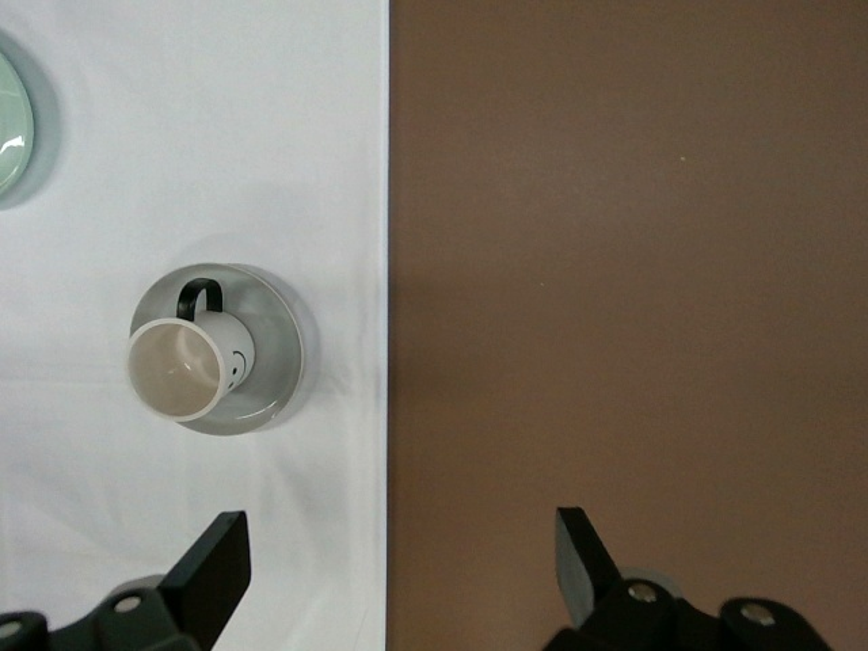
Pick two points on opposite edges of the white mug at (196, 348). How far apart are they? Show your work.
True size: about 11.4 cm
Edge pixels: (141, 400), (231, 316)
Apparent size = sqrt((231 - 141)^2 + (400 - 316)^2) = 123 px
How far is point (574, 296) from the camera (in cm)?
52.7
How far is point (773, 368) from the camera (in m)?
0.529
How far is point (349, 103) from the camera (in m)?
0.503
